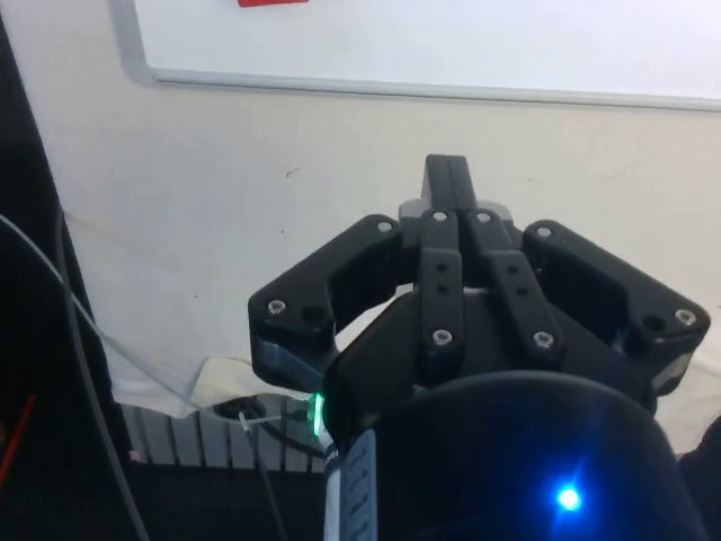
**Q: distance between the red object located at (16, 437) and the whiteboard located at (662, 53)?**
100 cm

